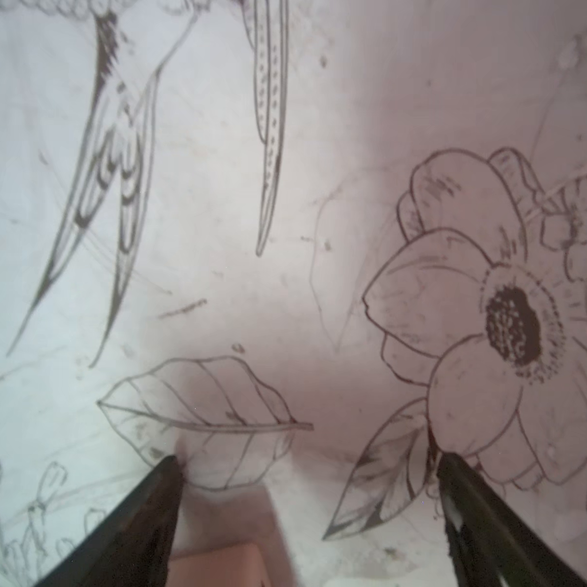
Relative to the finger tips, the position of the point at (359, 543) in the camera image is lower.
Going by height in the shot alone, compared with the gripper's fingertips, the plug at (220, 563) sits lower.
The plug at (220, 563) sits 0.038 meters from the gripper's fingertips.
